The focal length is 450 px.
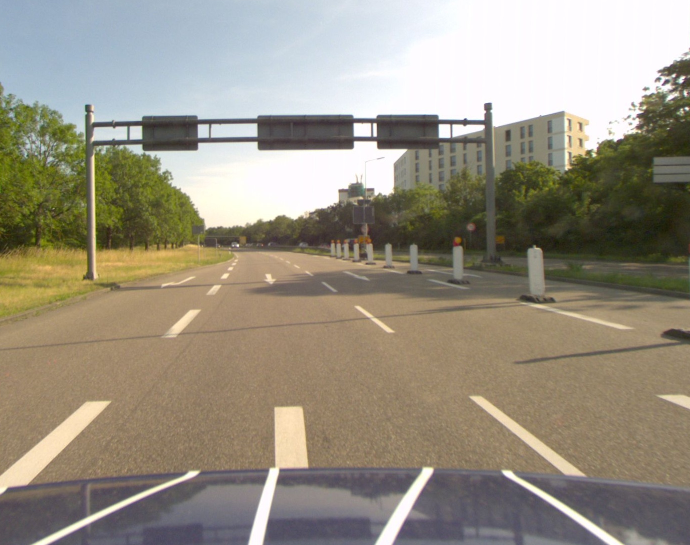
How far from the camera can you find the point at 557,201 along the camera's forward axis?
130 feet

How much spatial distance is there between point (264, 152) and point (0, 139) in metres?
12.0

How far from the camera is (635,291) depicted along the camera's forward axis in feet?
42.0

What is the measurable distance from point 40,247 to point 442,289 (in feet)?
90.5

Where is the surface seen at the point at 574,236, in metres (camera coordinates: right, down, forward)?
(16.62, -2.82, 37.11)

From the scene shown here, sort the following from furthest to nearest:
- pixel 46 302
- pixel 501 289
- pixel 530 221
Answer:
pixel 530 221
pixel 501 289
pixel 46 302

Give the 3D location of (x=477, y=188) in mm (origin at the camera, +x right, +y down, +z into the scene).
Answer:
(13648, -9228, 51449)

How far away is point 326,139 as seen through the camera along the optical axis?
19387 millimetres

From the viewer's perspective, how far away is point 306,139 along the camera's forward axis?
19.1m

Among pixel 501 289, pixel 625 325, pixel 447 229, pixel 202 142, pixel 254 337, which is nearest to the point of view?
pixel 254 337

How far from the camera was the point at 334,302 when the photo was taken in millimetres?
12033

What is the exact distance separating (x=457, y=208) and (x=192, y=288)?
42623 millimetres

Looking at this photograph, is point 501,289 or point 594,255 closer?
point 501,289

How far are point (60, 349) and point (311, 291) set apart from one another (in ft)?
27.2

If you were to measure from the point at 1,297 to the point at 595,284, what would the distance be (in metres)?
17.6

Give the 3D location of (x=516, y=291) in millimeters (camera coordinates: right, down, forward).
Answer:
(4675, 487, 13931)

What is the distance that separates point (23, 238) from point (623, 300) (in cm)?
3644

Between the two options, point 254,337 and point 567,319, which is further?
point 567,319

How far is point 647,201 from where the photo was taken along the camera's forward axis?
34731mm

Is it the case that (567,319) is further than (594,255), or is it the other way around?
(594,255)

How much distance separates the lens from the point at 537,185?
5116 cm

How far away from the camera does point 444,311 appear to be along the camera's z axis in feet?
34.6

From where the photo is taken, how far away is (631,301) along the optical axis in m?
11.9
